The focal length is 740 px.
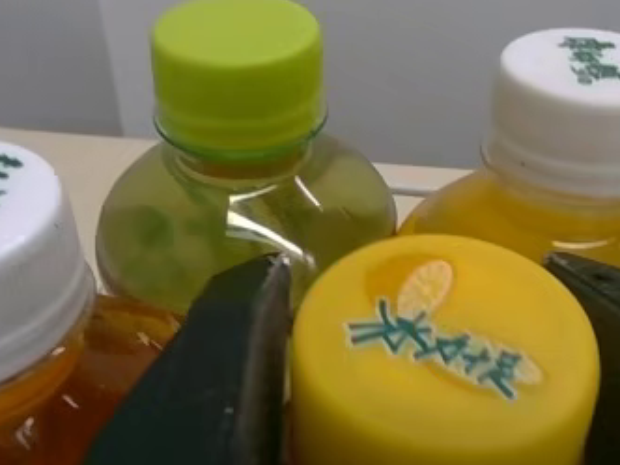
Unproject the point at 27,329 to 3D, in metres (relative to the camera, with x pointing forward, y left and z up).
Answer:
(0.087, 0.032, -0.011)

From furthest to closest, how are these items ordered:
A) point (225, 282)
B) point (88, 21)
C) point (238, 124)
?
point (88, 21) > point (238, 124) > point (225, 282)

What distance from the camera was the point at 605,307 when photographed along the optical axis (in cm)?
7.7

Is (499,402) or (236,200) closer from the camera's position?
(499,402)

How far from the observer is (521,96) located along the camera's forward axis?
9.9cm

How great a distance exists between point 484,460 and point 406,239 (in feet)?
0.088

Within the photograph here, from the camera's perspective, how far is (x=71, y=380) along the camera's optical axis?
0.099 meters

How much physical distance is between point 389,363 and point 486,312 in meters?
0.011

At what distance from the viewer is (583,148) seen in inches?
3.79

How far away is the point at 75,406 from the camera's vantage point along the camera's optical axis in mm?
98

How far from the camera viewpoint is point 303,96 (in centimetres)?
12.7

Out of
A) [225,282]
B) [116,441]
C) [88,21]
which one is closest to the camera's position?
[116,441]

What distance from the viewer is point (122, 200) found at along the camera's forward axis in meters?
0.149

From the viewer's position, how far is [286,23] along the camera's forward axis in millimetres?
129

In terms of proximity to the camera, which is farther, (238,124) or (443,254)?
(238,124)

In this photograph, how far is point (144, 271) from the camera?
0.142m

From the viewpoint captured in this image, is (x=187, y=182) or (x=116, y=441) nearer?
(x=116, y=441)

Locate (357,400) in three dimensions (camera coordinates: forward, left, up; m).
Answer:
(0.068, -0.004, -0.015)

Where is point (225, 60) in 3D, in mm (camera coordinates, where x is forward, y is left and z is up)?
(120, 14, 28)

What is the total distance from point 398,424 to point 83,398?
1.99 inches

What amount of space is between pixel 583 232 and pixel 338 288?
0.050 m

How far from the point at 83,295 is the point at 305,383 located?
0.039m
